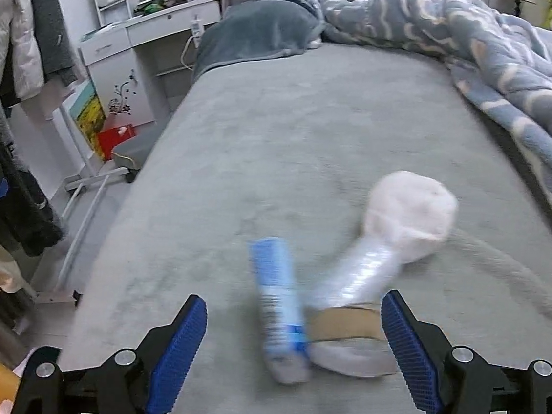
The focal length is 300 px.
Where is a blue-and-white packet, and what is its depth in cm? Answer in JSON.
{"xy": [280, 307], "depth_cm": 13.4}
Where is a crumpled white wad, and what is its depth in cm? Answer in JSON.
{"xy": [412, 211], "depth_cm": 19.8}
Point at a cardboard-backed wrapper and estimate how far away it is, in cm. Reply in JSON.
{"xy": [350, 327], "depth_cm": 13.6}
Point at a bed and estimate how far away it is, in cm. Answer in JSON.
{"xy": [294, 131], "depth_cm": 38.5}
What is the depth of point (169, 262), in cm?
24.0
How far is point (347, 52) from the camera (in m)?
0.73
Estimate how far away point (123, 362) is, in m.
0.07
